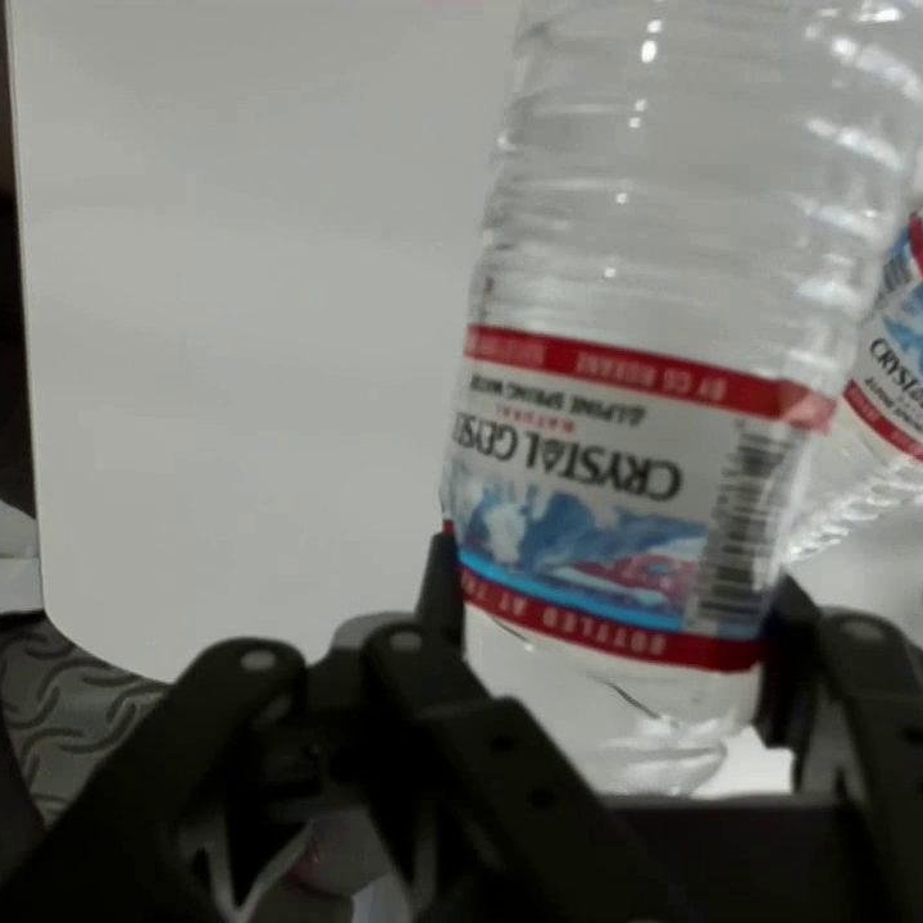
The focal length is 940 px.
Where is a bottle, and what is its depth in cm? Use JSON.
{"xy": [709, 139], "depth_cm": 11.7}
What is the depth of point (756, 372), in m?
0.12
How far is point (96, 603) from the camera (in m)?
0.57
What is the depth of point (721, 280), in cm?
11.9
